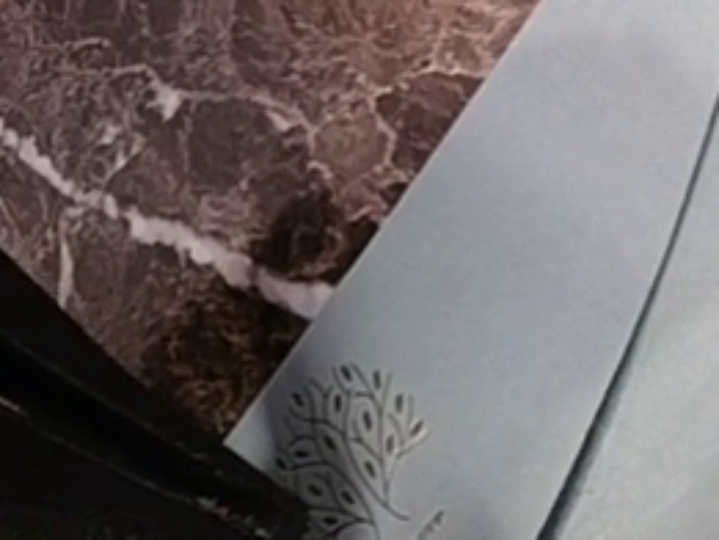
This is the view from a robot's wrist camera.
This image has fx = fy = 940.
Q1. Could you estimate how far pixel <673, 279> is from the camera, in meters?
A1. I'd estimate 0.108 m.

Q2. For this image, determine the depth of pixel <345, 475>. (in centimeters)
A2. Depth: 13.7 cm.

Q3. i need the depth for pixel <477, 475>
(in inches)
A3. Its depth is about 4.8 in.

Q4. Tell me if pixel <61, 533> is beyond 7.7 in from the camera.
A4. No

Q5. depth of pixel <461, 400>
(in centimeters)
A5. 12.6 cm.

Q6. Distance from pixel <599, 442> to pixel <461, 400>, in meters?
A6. About 0.021 m.

